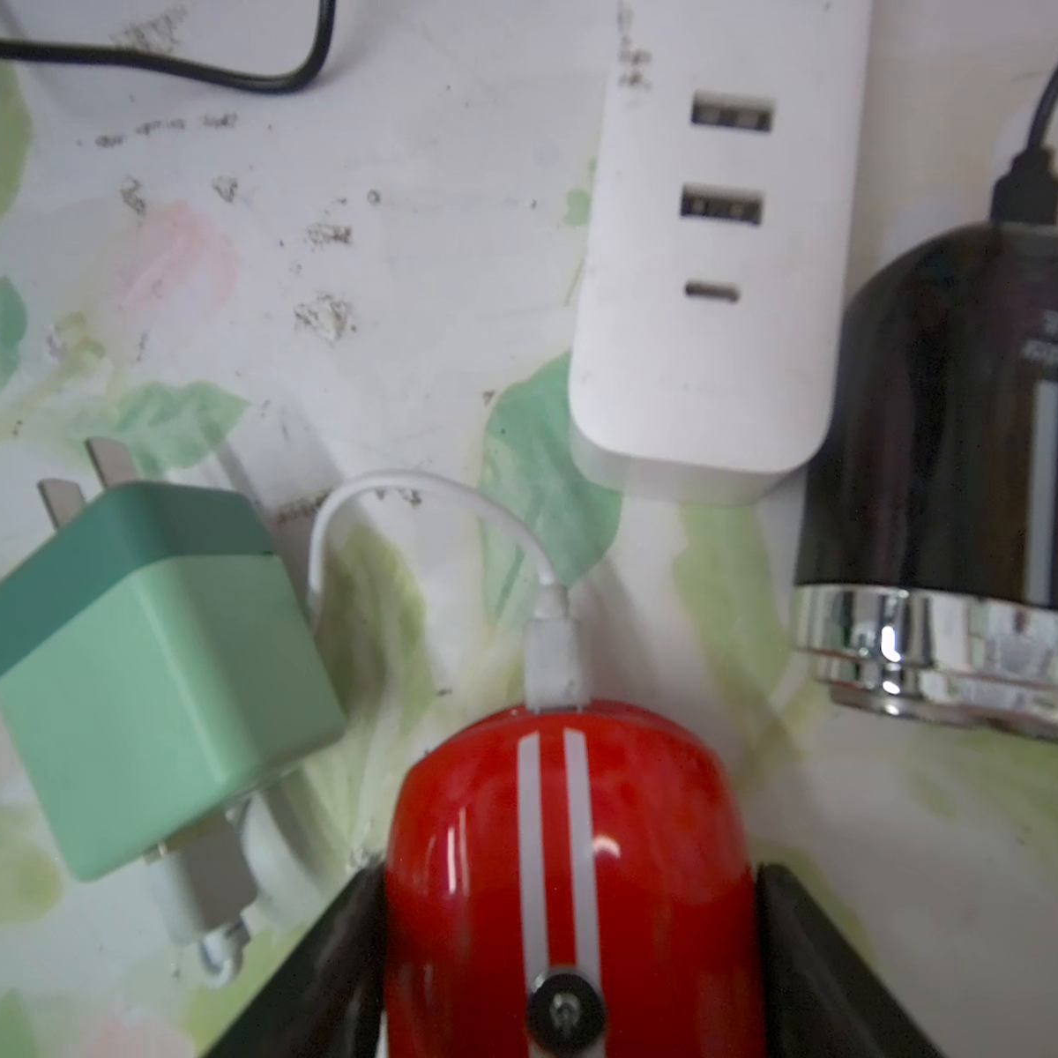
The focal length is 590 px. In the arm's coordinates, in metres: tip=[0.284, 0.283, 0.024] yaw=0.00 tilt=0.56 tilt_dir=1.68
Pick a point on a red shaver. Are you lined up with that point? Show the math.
Red shaver: at (566, 796)
Spot straight below the gripper: (575, 892)
Gap right in the picture ≈ 0.000 m
Gap up in the picture ≈ 0.020 m
Picture right, in the arm's axes = (cos(yaw), sin(yaw)) = (cos(0.00), sin(0.00)) = (1.000, 0.000)
Picture up, in the arm's axes = (-sin(yaw), cos(yaw)) = (0.000, 1.000)
Move = gap right × picture right + gap up × picture up = 0.000 × (1.000, 0.000) + 0.020 × (0.000, 1.000) = (0.000, 0.020) m
New position = tip + move = (0.284, 0.283) + (0.000, 0.020) = (0.284, 0.303) m
Distance to move = √(0.000² + 0.020²) = 0.02000 m
Lined up (within 0.02 m)? 0.02000 ≥ 0.02, so no
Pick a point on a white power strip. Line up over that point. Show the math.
White power strip: at (720, 367)
Spot straight below the gripper: (575, 892)
Gap right in the picture ≈ 0.022 m
Gap up in the picture ≈ 0.077 m
Picture right, in the arm's axes = (cos(yaw), sin(yaw)) = (cos(0.00), sin(0.00)) = (1.000, 0.000)
Picture up, in the arm's axes = (-sin(yaw), cos(yaw)) = (0.000, 1.000)
Move = gap right × picture right + gap up × picture up = 0.022 × (1.000, 0.000) + 0.077 × (0.000, 1.000) = (0.022, 0.077) m
New position = tip + move = (0.284, 0.283) + (0.022, 0.077) = (0.306, 0.360) m
Distance to move = √(0.022² + 0.077²) = 0.080 m
Already lined up (within 0.02 m)? 0.080 ≥ 0.02, so no
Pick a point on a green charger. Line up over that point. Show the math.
Green charger: at (153, 677)
Spot straight below the gripper: (575, 892)
Gap right in the picture ≈ -0.064 m
Gap up in the picture ≈ 0.032 m
Picture right, in the arm's axes = (cos(yaw), sin(yaw)) = (cos(0.00), sin(0.00)) = (1.000, 0.000)
Picture up, in the arm's axes = (-sin(yaw), cos(yaw)) = (0.000, 1.000)
Move = gap right × picture right + gap up × picture up = -0.064 × (1.000, 0.000) + 0.032 × (0.000, 1.000) = (-0.064, 0.032) m
New position = tip + move = (0.284, 0.283) + (-0.064, 0.032) = (0.220, 0.315) m
Distance to move = √((-0.064)² + 0.032²) = 0.072 m
Already lined up (within 0.02 m)? 0.072 ≥ 0.02, so no
